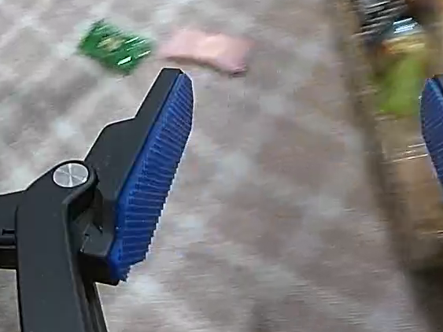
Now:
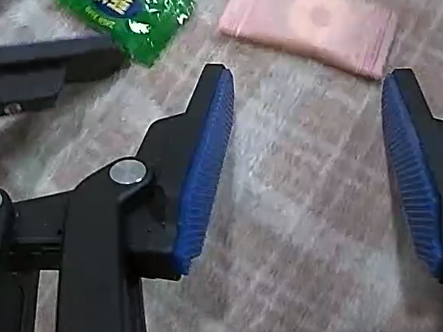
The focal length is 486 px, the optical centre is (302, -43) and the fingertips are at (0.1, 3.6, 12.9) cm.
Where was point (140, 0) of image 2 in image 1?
[124, 44]
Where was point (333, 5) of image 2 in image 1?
[221, 40]
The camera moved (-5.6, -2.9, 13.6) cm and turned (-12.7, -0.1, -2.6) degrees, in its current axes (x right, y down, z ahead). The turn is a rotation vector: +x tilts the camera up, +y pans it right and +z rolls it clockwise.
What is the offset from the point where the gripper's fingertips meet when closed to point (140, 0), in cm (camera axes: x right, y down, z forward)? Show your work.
In image 1: (124, 44)
Lens distortion: significant, but it mostly cancels in the depth
Corrected for the turn = (124, 44) rotated by (12.7, 0.1, 2.6) degrees = (126, -73)
Shift in y = -73 - 0 = -73 px
Pixels from centre = -73 - (-43) = -30 px
Depth = (focal length × move down - pixels from centre × move ahead) / shift = (486 × (-2.9) - (-30) × 13.6) / (-73) = (-1409.4 - (-408)) / (-73) = -1001.4 / (-73) = 13.7 cm
Right of the camera ≈ -4.8 cm
Down from the camera ≈ 1.3 cm
From the fingertips = (right, down, depth) - fingertips = (-4.8, 1.3, 13.7) - (0.1, 3.6, 12.9) = (-4.9, -2.3, 0.8) cm
Between the fingers? no
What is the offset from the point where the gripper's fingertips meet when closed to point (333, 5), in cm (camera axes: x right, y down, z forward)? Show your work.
In image 1: (221, 40)
Lens distortion: small
Corrected for the turn = (221, 40) rotated by (12.7, 0.1, 2.6) degrees = (222, -72)
Shift in x = 222 - 333 = -111 px
Pixels from centre = 222 - 302 = -80 px
Depth = (focal length × move right - pixels from centre × move ahead) / shift = (486 × (-5.6) - (-80) × 13.6) / (-111) = (-2721.6 - (-1088)) / (-111) = -1633.6 / (-111) = 14.7 cm
Right of the camera = (x - centre x) × depth / focal length = (333 - 302) × 14.7 / 486 = 0.9 cm
Down from the camera = (y - centre y) × depth / focal length = (5 - (-43)) × 14.7 / 486 = 1.5 cm
From the fingertips = (right, down, depth) - fingertips = (0.9, 1.5, 14.7) - (0.1, 3.6, 12.9) = (0.8, -2.1, 1.8) cm
Between the fingers? no
